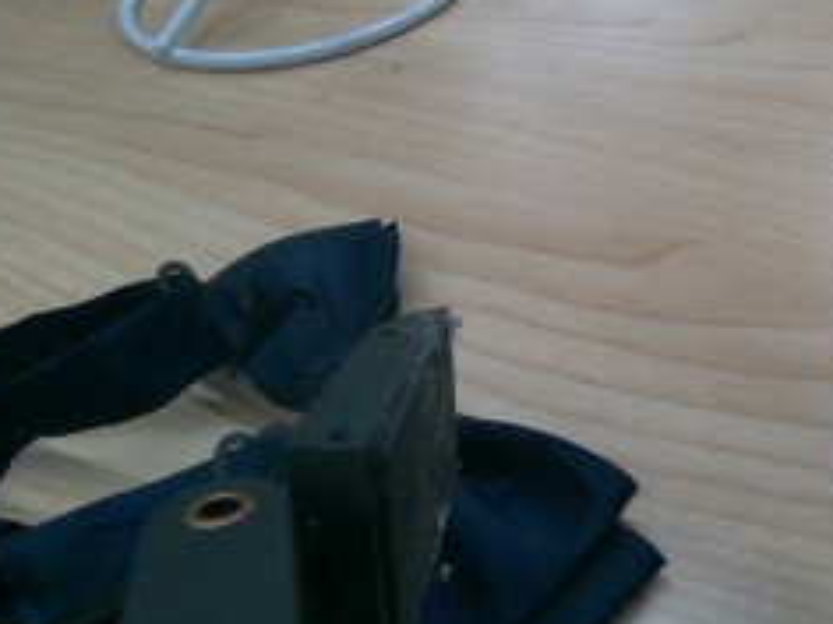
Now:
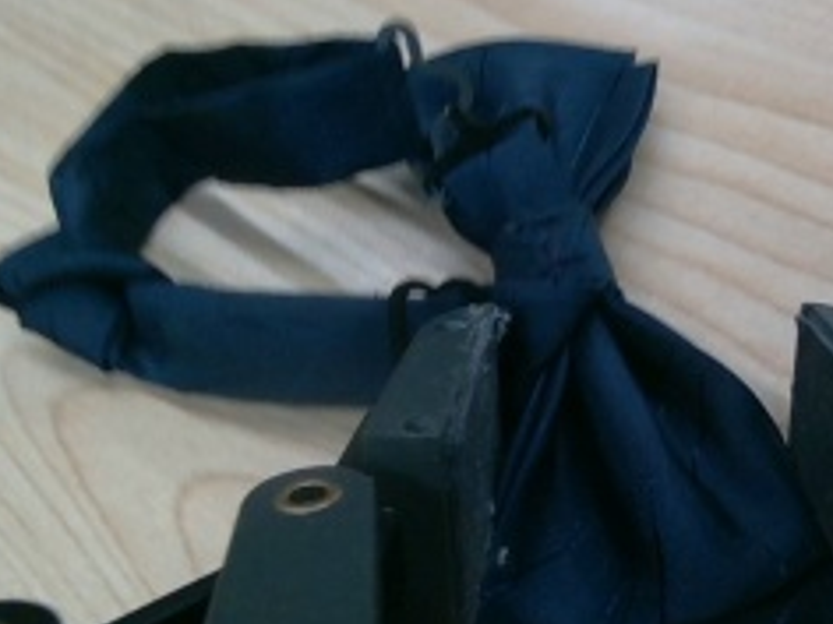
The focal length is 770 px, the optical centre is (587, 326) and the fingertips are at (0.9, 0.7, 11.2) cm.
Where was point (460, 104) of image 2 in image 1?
[241, 303]
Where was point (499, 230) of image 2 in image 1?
[299, 386]
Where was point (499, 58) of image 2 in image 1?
[270, 257]
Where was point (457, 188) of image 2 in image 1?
[258, 368]
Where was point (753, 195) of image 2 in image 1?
[503, 316]
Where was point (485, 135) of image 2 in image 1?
[271, 320]
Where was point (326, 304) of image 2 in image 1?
[174, 481]
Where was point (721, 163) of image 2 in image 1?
[479, 294]
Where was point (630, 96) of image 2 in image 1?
[381, 255]
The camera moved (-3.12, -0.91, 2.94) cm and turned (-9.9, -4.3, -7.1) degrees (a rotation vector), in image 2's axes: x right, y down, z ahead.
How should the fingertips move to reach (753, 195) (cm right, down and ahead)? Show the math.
In image 1: (503, 316)
Lens distortion: small
Corrected for the turn = (503, 316) rotated by (9.9, 4.3, 7.1) degrees = (570, 175)
Disparity in x = 570 - 753 = -183 px
Pixels from centre = 570 - 587 = -17 px
Depth = (focal length * move right - pixels from centre * move ahead) / disparity = (770 * (-3.12) - (-17) * 2.94) / (-183) = (-2402.4 - (-49.98)) / (-183) = -2352.42 / (-183) = 12.9 cm
Right of the camera = (x - centre x) * depth / focal length = (753 - 587) * 12.9 / 770 = 2.8 cm
Down from the camera = (y - centre y) * depth / focal length = (195 - 326) * 12.9 / 770 = -2.2 cm
From the fingertips = (right, down, depth) - fingertips = (2.8, -2.2, 12.9) - (0.9, 0.7, 11.2) = (1.9, -2.9, 1.7) cm
Between the fingers? no
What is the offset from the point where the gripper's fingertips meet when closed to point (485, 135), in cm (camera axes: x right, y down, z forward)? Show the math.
In image 1: (271, 320)
Lens distortion: small
Corrected for the turn = (271, 320) rotated by (9.9, 4.3, 7.1) degrees = (342, 152)
Disparity in x = 342 - 485 = -143 px
Pixels from centre = 342 - 587 = -245 px
Depth = (focal length * move right - pixels from centre * move ahead) / disparity = (770 * (-3.12) - (-245) * 2.94) / (-143) = (-2402.4 - (-720.3)) / (-143) = -1682.1 / (-143) = 11.8 cm
Right of the camera = (x - centre x) * depth / focal length = (485 - 587) * 11.8 / 770 = -1.6 cm
Down from the camera = (y - centre y) * depth / focal length = (135 - 326) * 11.8 / 770 = -2.9 cm
From the fingertips = (right, down, depth) - fingertips = (-1.6, -2.9, 11.8) - (0.9, 0.7, 11.2) = (-2.5, -3.6, 0.6) cm
Between the fingers? no
